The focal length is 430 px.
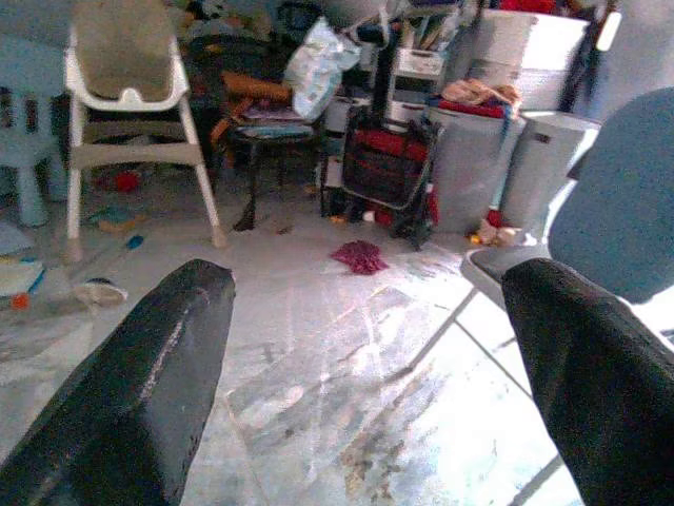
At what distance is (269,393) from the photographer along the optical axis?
3.508ft

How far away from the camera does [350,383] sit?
3.744 feet

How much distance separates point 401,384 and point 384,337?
175 millimetres

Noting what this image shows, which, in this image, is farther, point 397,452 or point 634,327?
point 397,452

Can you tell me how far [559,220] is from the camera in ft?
3.141

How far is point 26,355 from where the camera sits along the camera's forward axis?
3.492ft

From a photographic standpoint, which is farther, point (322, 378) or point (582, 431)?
point (322, 378)

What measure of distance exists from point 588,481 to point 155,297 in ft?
0.270

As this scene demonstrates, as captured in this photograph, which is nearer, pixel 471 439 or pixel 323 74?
pixel 471 439

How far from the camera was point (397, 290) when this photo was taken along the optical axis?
4.992ft

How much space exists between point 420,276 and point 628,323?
1.568 meters

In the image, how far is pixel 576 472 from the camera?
0.075m

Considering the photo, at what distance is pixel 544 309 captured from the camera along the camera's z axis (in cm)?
8.4

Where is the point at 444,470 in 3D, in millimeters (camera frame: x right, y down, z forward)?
(241, 499, 966)

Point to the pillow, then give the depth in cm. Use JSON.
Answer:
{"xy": [621, 201], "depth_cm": 86.5}

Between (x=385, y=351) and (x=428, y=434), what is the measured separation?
0.910 ft

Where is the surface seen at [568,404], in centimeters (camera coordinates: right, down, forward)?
(4.1, 2.8, 7.7)

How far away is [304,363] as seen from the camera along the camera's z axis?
117.1cm
